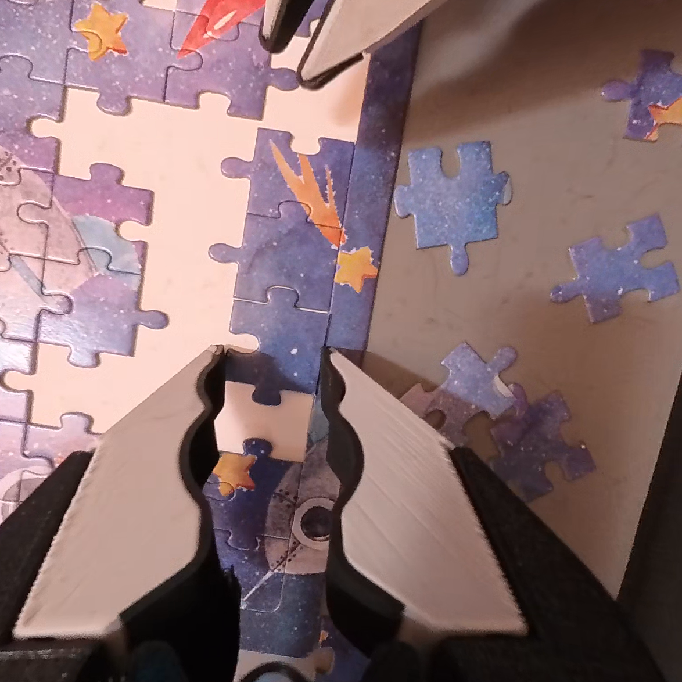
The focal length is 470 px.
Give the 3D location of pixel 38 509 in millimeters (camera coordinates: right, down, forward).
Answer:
(-52, 29, 71)

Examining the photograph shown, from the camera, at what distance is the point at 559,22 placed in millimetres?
174

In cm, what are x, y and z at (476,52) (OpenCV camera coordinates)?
(4.0, -9.0, 17.0)

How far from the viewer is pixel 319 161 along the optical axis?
161 millimetres

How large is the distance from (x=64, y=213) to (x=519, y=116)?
151 millimetres

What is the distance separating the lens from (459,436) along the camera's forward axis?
0.538ft

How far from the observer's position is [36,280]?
145mm

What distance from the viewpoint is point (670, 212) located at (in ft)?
0.586

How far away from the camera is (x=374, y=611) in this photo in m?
0.066

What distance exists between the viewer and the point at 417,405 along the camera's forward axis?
0.164 metres

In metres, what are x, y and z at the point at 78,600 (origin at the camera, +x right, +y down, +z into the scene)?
(-0.037, 0.036, 0.057)

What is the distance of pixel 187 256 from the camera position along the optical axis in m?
0.154

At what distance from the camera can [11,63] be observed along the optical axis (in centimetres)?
14.7

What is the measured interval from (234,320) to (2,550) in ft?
0.332
